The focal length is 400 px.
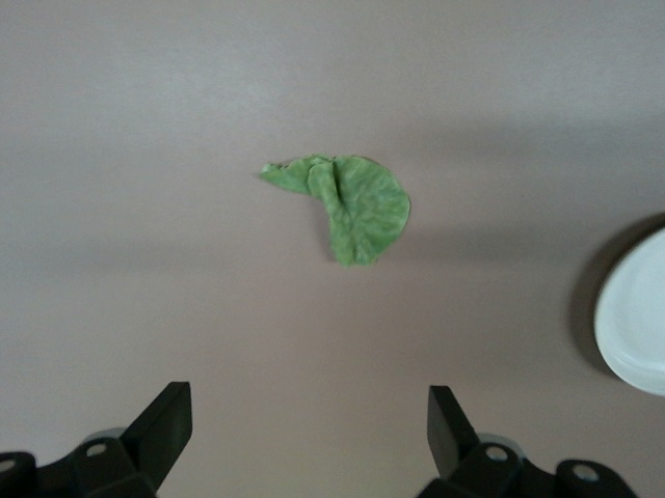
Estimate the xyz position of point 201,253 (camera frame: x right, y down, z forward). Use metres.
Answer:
(-0.141, 0.000, 0.421)

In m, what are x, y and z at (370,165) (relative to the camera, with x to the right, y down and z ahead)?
(0.032, -0.082, 0.377)

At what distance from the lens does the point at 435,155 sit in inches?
14.84

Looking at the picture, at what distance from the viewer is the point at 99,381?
0.48m

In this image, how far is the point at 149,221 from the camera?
41.2 cm

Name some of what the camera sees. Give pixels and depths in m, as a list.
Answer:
- lettuce (358,208): 0.394 m

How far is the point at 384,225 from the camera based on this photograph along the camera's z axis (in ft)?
1.31

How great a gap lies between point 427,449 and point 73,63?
1.825ft

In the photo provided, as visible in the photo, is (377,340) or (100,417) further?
(100,417)

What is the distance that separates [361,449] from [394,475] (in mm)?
58

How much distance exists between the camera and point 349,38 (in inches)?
13.75

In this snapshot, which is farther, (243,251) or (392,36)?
(243,251)

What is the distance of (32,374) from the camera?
0.48 metres

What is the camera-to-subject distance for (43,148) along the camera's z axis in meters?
0.39

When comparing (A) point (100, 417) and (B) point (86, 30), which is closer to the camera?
(B) point (86, 30)

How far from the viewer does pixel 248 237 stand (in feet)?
1.35

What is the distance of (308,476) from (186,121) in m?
0.44

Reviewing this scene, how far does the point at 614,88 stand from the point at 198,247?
0.42 m
